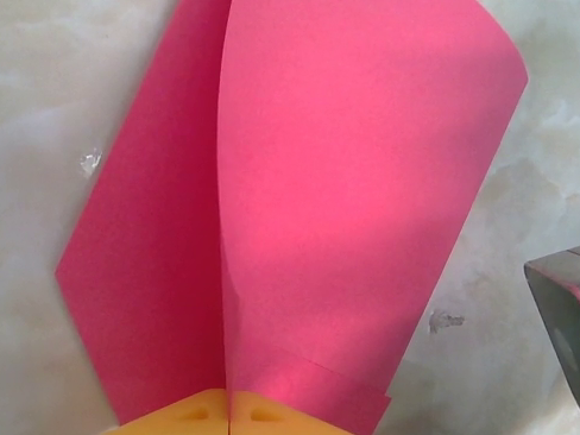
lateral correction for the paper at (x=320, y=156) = right
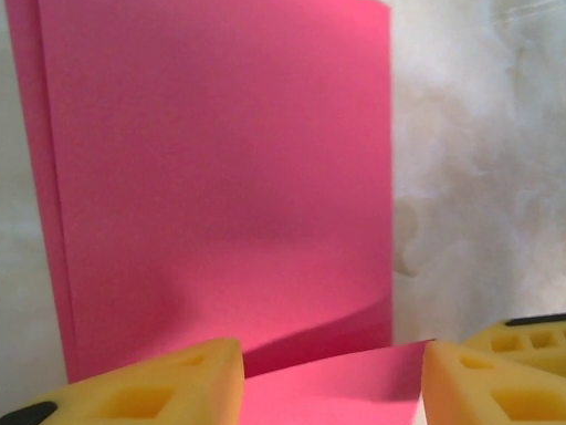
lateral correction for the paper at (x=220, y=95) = left
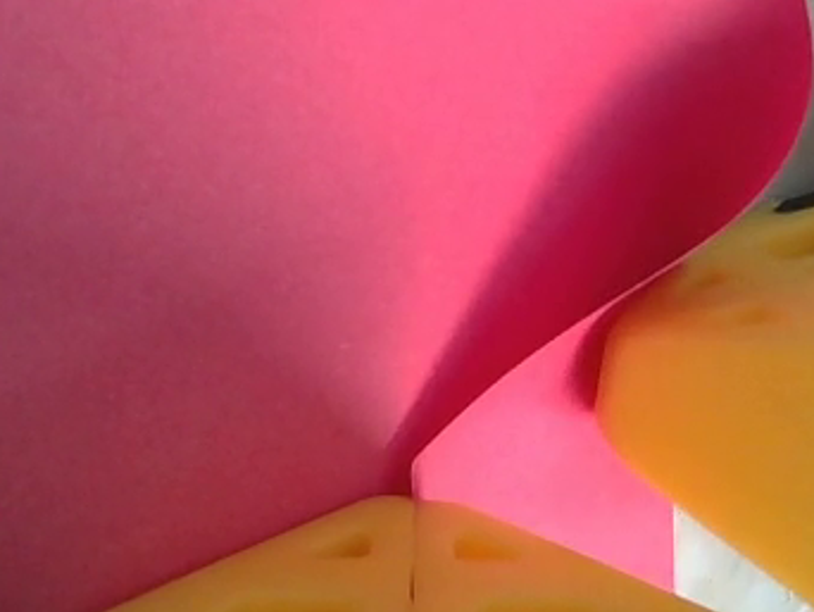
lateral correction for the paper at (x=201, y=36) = left
